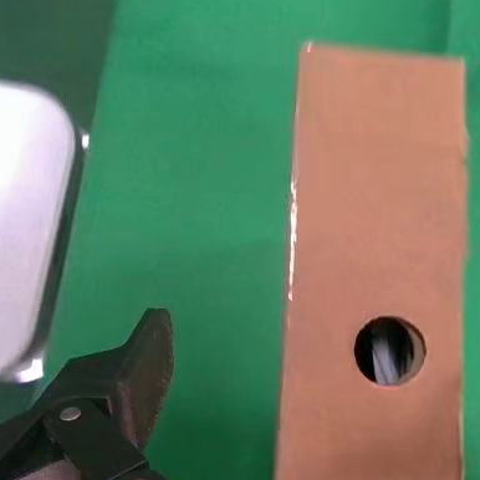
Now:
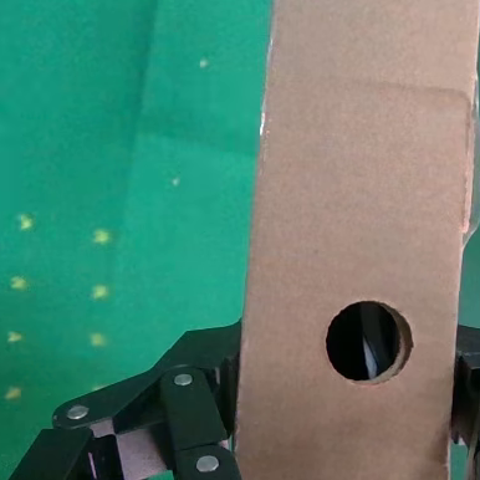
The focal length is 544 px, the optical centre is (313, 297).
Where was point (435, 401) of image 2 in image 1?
moved
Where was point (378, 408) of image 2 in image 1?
moved
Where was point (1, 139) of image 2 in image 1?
[268, 131]
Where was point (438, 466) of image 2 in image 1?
moved
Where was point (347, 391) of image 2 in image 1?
moved
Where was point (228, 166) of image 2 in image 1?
out of view
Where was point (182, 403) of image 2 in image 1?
on the gripper
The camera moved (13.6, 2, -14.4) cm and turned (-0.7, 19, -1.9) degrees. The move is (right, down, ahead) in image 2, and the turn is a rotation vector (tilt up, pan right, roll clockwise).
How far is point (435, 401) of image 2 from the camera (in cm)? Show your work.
In image 1: it moved, so can't triangulate
Estimated depth ≈ 12.4 cm
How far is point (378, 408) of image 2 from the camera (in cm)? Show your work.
In image 1: it moved, so can't triangulate
Estimated depth ≈ 12.4 cm
